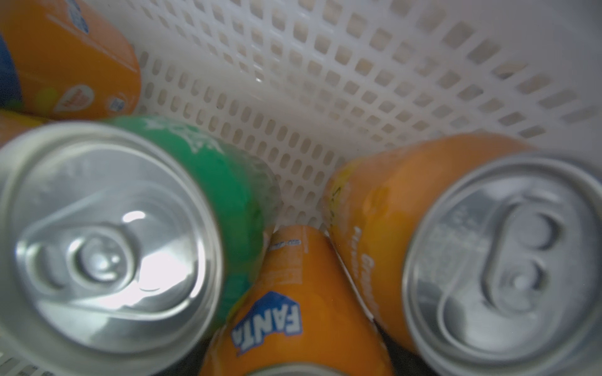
Find the distance between point (x=145, y=312) and the camera. (in millimeters) Number only.
50
Determine the distance from point (x=145, y=312) to point (x=69, y=308). (in millimeters) Number only.
18
How far apart, point to point, are point (x=101, y=78) and point (x=240, y=327) (millimeters)? Number only.
140
What's the distance between point (x=380, y=66) and point (x=503, y=30) (millimeters)? Number only.
38
For this image, determine the depth of point (x=503, y=30). (in millimeters) Number only.
62
What's farther from the viewpoint: point (x=101, y=78) or point (x=69, y=308)?
point (x=101, y=78)
which is deeper point (x=380, y=66) or point (x=493, y=21)
point (x=380, y=66)
What's the distance to point (x=240, y=327) from the camera position (millimeters)? Number only.
64
